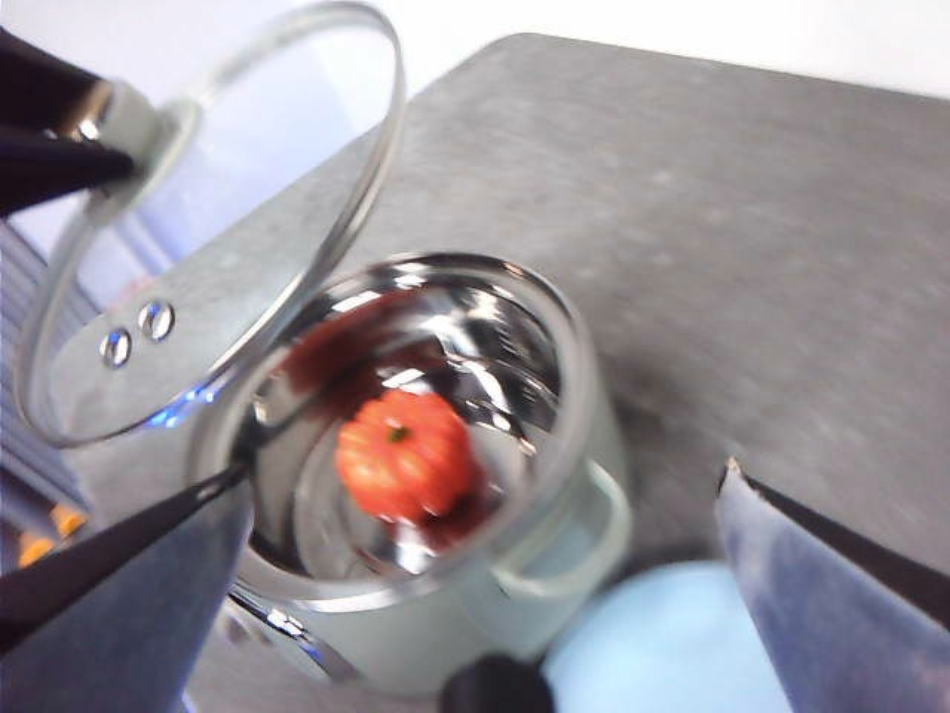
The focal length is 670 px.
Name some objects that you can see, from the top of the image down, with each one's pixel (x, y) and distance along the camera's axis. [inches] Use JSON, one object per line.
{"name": "silver metal pot", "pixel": [414, 326], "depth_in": 18.2}
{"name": "orange pumpkin", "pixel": [404, 455], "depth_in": 14.9}

